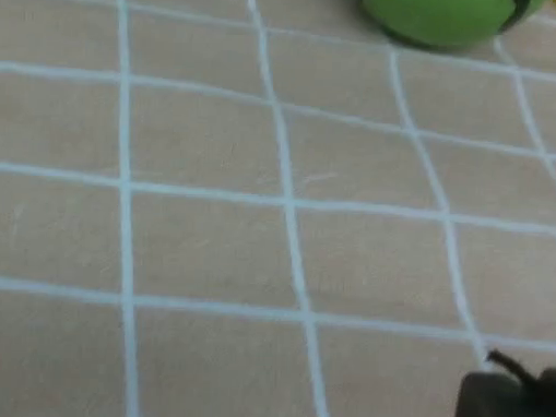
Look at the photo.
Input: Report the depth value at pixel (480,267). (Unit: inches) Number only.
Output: 11.6
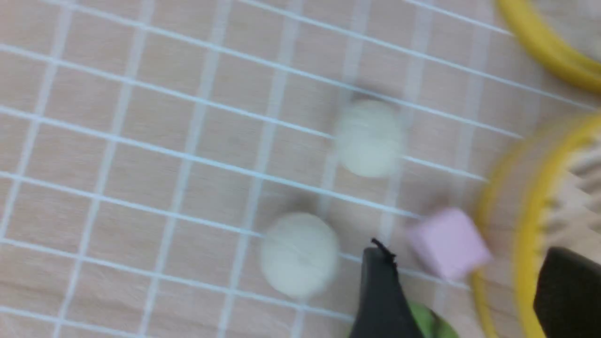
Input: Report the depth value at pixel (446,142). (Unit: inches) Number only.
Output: 12.5
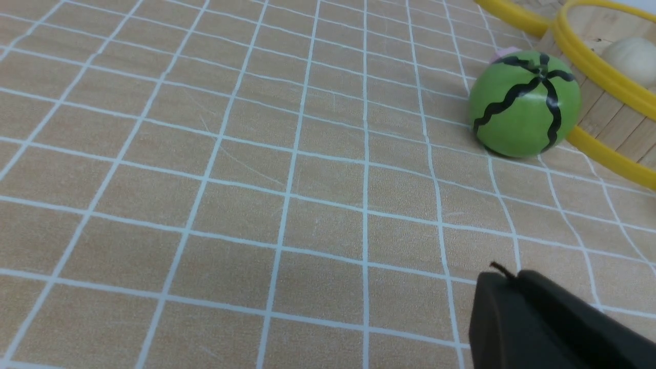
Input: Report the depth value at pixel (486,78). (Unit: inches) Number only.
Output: 13.0
